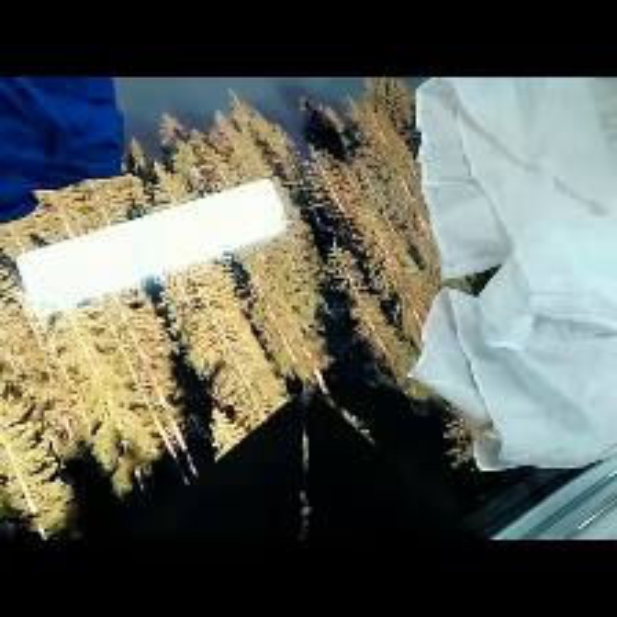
Say the depth of the point at x=249, y=274.
A. 580 mm
B. 354 mm
A.
Tell me if the point at x=387, y=392 is nearer to the camera than 1000 mm.
A. No
B. Yes
B.
Which is closer to the camera if you compare the point at x=106, y=329 and the point at x=417, y=213?
A. the point at x=106, y=329
B. the point at x=417, y=213
A.
camera to the point at x=557, y=513 distance pls
A. 348 mm
B. 611 mm
B.
how far is it the point at x=387, y=392 to the point at x=241, y=359
A. 73 mm
B. 135 mm
B.
